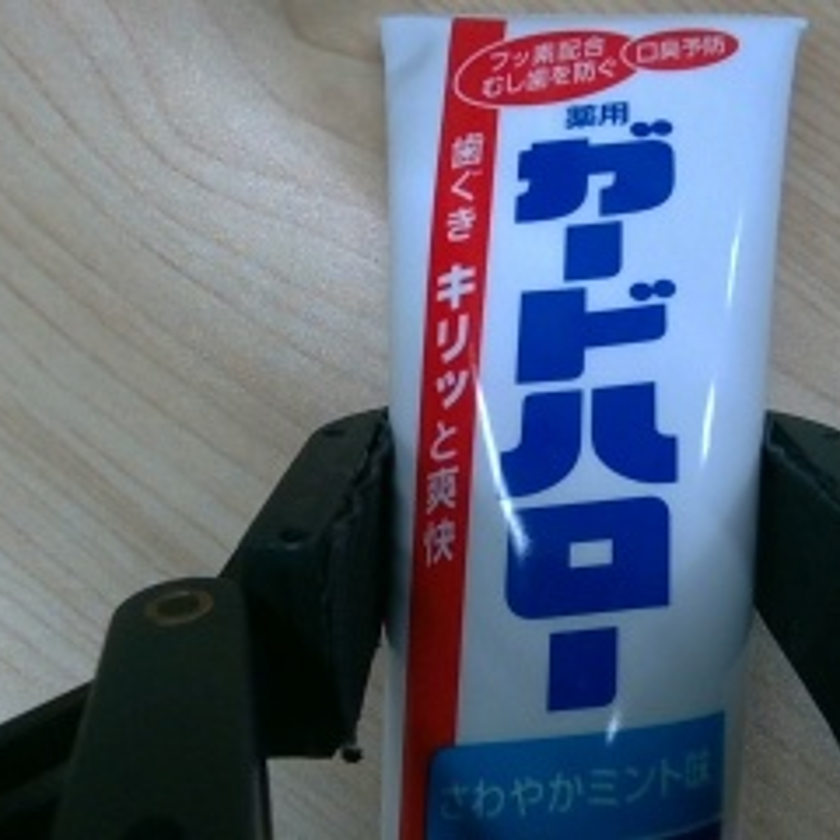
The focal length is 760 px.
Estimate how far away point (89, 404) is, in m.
0.115
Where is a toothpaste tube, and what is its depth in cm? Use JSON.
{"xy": [586, 131], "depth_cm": 9.3}
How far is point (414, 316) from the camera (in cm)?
8.4
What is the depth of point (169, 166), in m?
0.118
